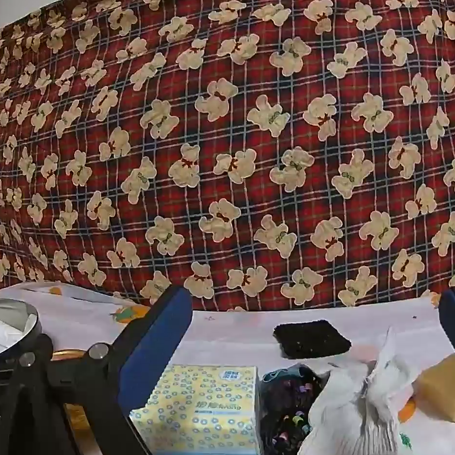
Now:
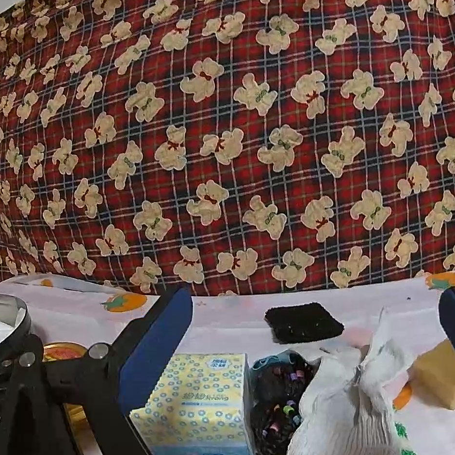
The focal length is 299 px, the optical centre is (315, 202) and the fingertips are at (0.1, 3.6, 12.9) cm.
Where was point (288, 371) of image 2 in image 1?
[298, 384]
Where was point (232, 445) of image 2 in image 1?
[242, 452]
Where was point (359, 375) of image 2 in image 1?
[366, 387]
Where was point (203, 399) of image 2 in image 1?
[216, 408]
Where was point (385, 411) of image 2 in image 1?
[391, 421]
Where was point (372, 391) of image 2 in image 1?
[379, 402]
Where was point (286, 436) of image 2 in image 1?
[295, 445]
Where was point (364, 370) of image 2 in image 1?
[371, 383]
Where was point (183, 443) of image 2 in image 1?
[194, 449]
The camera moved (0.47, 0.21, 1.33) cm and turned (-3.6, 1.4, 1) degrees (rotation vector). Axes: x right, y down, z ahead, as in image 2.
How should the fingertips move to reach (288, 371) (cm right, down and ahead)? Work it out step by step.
Match in image 1: (298, 384)
Lens distortion: too large to triangulate
Estimated depth ~ 22.9 cm
Right of the camera ~ -2.3 cm
Down from the camera ~ 14.7 cm
From the fingertips = (right, down, depth) - fingertips = (-2.3, 14.7, 22.9) - (0.1, 3.6, 12.9) = (-2.4, 11.1, 10.0) cm
Is that point where the fingertips would close? no
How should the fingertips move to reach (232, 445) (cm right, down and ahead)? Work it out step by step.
Match in image 1: (242, 452)
Lens distortion: too large to triangulate
Estimated depth ~ 15.2 cm
Right of the camera ~ -5.8 cm
Down from the camera ~ 17.1 cm
From the fingertips = (right, down, depth) - fingertips = (-5.8, 17.1, 15.2) - (0.1, 3.6, 12.9) = (-5.9, 13.5, 2.3) cm
Is that point where the fingertips would close? no
